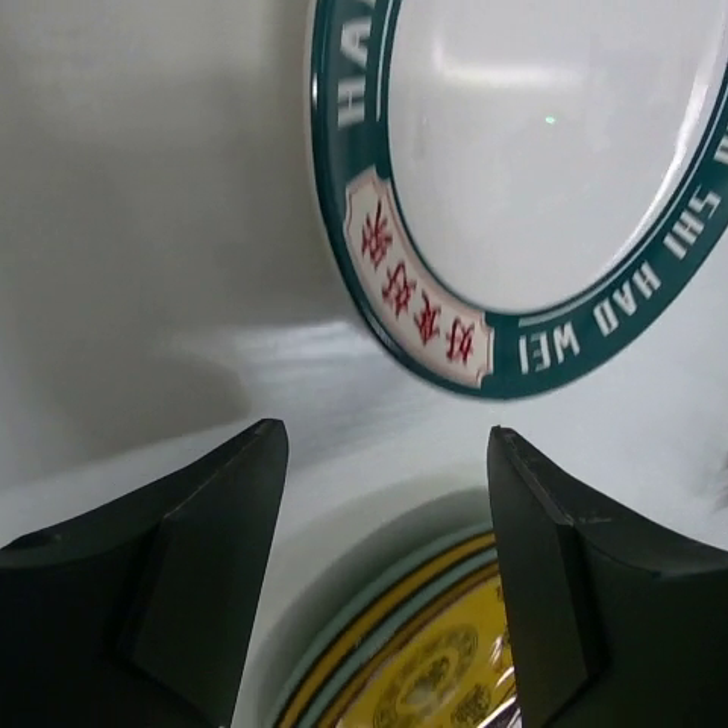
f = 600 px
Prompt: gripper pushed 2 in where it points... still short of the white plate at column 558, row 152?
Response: yes

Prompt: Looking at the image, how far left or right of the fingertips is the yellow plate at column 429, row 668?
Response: right: 0.6 in

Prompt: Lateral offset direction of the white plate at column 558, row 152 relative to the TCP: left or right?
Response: right

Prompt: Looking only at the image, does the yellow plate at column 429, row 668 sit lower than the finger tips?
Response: yes

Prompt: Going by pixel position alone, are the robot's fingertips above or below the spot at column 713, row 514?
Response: above

